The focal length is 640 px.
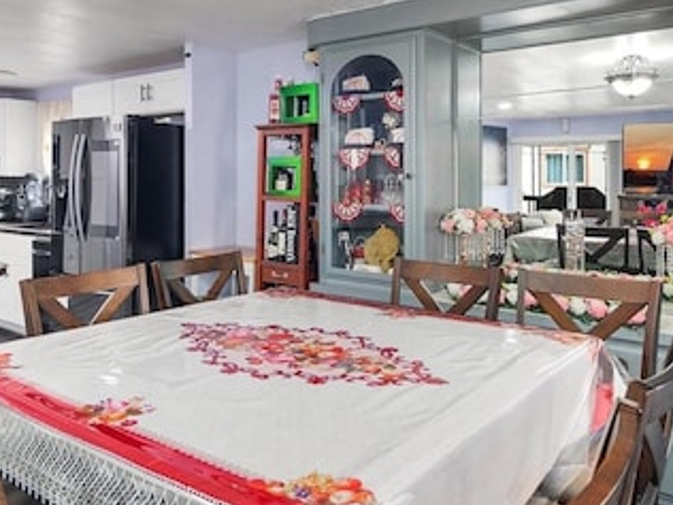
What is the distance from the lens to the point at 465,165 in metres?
3.52

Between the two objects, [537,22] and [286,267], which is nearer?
[537,22]

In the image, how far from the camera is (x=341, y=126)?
3.55 metres

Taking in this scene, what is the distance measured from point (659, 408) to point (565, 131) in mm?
3951

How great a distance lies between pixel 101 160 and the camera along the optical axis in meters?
4.73

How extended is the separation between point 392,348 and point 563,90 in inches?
142

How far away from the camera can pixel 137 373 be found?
1.48m

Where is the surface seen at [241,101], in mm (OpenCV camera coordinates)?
(-675, -1079, 4524)

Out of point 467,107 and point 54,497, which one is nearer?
point 54,497

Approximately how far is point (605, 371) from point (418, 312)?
640 millimetres

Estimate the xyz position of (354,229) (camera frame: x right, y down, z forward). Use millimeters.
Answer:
(100, -135, 3589)

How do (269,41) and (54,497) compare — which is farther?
(269,41)

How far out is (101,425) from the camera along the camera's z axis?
1.18 meters

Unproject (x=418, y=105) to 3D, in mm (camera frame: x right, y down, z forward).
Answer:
(409, -737, 3187)

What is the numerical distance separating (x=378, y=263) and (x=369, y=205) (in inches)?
12.6

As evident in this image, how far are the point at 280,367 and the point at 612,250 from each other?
2326 millimetres

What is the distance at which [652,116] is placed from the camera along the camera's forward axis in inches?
178

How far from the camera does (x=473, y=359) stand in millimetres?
1655

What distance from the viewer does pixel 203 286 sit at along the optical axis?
4.19 meters

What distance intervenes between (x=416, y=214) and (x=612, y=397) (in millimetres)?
1582

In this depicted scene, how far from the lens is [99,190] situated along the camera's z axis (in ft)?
15.5

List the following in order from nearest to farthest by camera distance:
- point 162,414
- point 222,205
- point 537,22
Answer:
1. point 162,414
2. point 537,22
3. point 222,205

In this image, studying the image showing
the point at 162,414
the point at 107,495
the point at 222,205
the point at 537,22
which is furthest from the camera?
the point at 222,205
